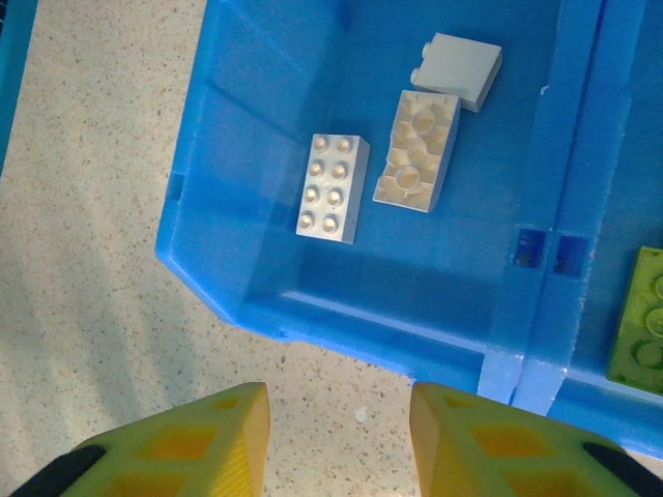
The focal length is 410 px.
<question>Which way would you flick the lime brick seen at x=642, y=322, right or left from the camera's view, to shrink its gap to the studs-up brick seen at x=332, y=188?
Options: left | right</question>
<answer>left</answer>
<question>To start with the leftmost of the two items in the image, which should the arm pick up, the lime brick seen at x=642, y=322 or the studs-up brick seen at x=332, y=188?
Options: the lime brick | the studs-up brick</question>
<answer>the studs-up brick</answer>
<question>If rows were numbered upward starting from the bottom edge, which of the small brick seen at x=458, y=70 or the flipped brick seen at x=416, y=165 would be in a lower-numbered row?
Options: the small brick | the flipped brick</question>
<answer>the flipped brick</answer>
